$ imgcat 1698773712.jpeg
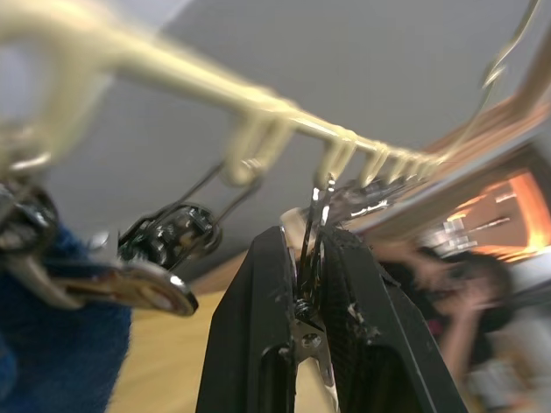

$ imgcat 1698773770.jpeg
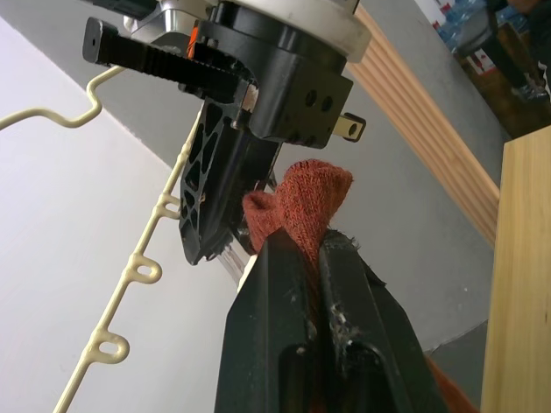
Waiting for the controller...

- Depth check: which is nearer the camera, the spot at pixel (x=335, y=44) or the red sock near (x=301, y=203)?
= red sock near (x=301, y=203)
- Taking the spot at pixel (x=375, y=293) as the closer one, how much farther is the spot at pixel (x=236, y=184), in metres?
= 0.063
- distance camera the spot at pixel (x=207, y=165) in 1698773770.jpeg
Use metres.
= 0.138
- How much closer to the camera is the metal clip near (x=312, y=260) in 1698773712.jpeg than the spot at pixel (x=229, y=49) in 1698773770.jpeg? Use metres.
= 0.026
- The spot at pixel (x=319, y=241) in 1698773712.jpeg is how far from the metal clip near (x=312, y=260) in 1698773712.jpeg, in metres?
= 0.005
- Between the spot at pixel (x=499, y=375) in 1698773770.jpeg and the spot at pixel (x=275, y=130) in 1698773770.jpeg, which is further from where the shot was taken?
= spot at pixel (x=499, y=375) in 1698773770.jpeg
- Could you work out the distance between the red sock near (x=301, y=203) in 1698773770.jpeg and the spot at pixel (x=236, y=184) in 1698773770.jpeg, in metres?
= 0.054
